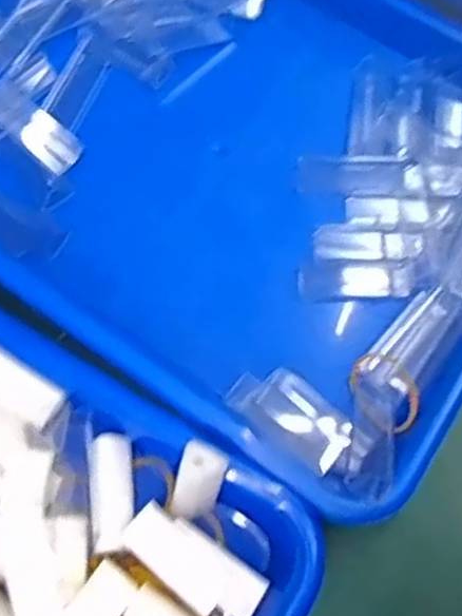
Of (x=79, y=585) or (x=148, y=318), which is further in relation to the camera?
(x=148, y=318)

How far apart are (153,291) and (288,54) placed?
15.9 cm

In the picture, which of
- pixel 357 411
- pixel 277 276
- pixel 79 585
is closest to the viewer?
pixel 79 585

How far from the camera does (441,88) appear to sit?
1.341ft

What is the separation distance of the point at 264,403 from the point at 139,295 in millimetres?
79

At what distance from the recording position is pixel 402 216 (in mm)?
390

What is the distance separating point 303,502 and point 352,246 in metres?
0.131

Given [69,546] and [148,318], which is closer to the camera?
[69,546]

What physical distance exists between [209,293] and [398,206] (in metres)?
0.107

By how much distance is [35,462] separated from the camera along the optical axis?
331 mm

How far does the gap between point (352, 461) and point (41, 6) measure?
0.294m

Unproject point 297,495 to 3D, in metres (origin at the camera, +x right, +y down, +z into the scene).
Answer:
(0.028, 0.077, 0.330)

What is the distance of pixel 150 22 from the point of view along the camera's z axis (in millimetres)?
420

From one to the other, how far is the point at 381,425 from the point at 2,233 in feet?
0.645

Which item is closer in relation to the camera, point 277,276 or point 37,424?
point 37,424

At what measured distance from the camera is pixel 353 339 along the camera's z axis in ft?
1.225

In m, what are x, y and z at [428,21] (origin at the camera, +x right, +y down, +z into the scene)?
(0.106, -0.154, 0.401)

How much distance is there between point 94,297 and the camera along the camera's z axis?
364 mm

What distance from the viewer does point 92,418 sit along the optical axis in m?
0.345

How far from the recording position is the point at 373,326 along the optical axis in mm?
375

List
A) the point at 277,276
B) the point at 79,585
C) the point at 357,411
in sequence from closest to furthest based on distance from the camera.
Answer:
1. the point at 79,585
2. the point at 357,411
3. the point at 277,276

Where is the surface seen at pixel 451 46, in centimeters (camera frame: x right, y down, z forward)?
(11.8, -13.9, 40.0)

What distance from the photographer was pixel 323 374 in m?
0.365
